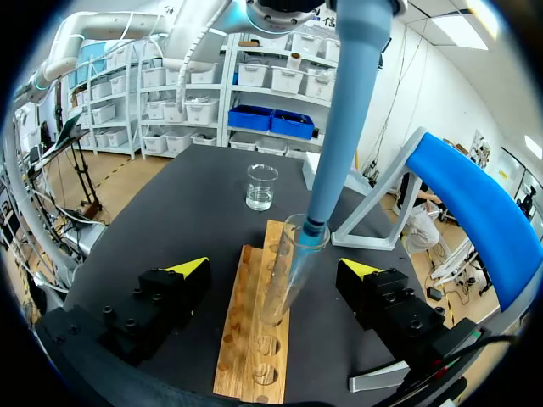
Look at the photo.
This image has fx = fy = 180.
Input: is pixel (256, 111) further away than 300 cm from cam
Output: no
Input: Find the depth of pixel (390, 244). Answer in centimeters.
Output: 34.2 cm
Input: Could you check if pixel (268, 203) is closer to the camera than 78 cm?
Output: yes
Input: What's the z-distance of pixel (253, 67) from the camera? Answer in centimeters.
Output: 133.7 cm
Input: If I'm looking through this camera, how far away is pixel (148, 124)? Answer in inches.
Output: 66.0 in
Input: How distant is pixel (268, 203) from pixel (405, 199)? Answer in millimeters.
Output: 291 mm
